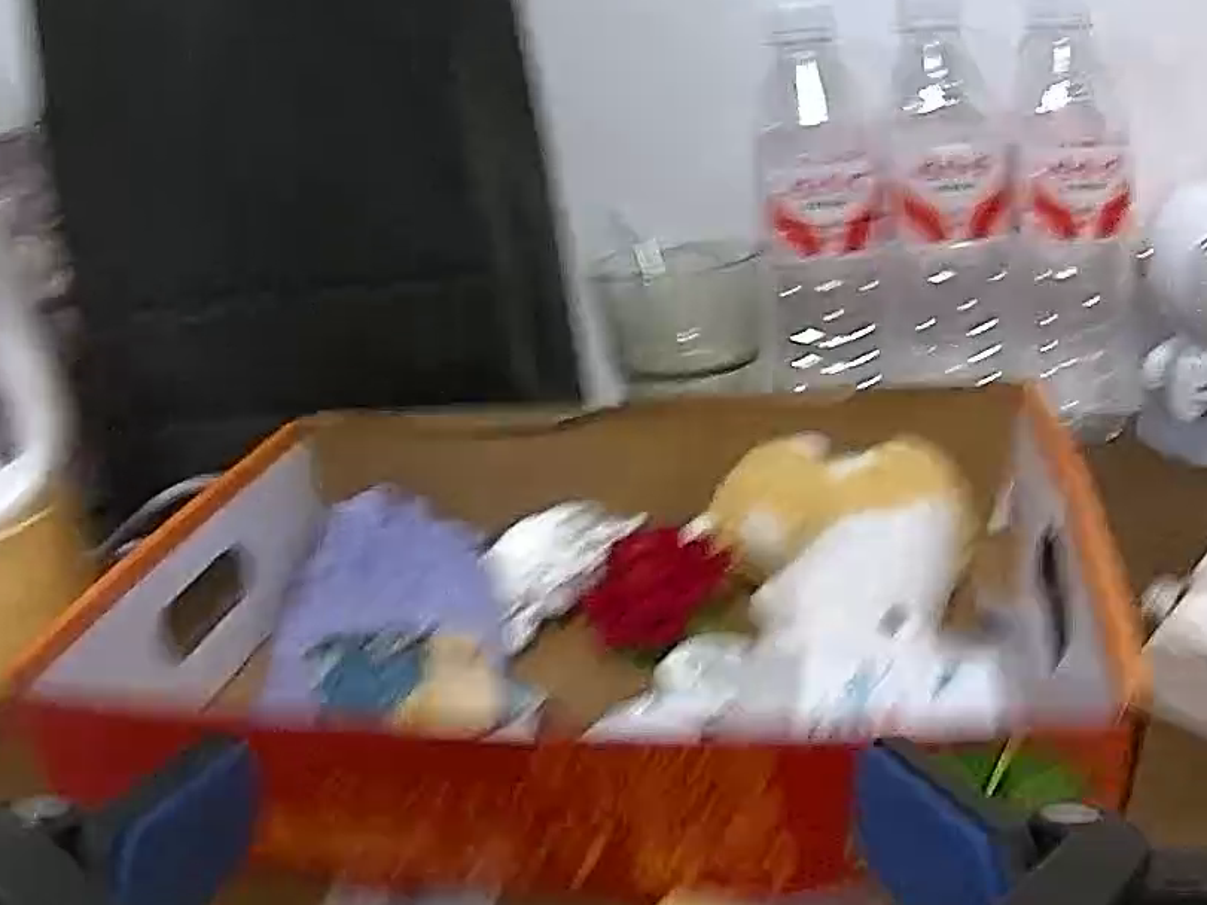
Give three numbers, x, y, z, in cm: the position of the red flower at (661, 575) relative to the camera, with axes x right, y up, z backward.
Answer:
(3.7, -3.1, -39.3)
